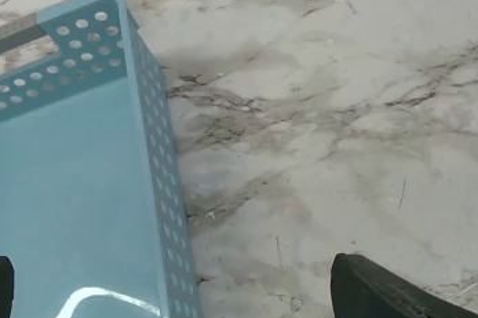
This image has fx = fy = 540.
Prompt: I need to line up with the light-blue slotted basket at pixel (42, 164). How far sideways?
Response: Close to 111 millimeters to the left.

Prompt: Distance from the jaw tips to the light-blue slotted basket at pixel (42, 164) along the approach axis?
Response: About 215 millimeters, forward only.

